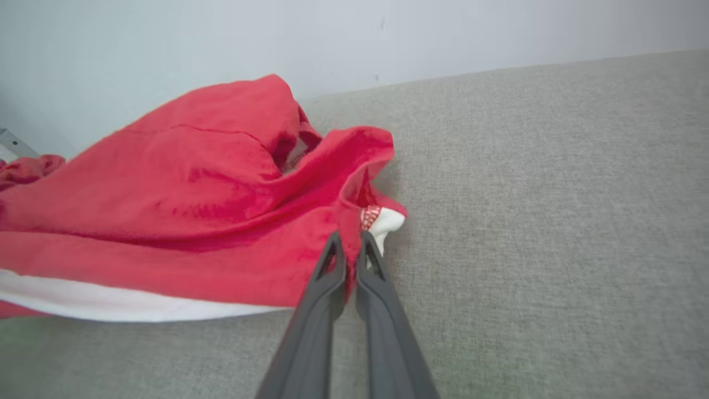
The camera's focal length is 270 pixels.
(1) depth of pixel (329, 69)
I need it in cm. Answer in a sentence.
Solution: The depth of pixel (329, 69) is 53.4 centimetres.
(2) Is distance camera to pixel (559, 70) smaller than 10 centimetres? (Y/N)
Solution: N.
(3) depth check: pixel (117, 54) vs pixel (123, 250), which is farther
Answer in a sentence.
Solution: Comparing how far pixel (117, 54) and pixel (123, 250) are from the camera, the farther is pixel (117, 54).
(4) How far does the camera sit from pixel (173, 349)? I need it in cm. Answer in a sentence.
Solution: The estimated depth of pixel (173, 349) from the camera is 13.7 centimetres.
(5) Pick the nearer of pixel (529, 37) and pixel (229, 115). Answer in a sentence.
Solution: For pixel (529, 37) versus pixel (229, 115), closer to the camera is pixel (229, 115).
